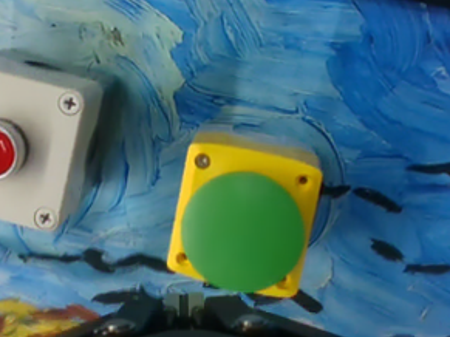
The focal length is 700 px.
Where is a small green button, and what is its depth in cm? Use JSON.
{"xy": [242, 221], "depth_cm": 33.3}
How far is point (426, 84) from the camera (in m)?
0.396
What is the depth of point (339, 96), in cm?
40.1
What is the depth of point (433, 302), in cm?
41.6
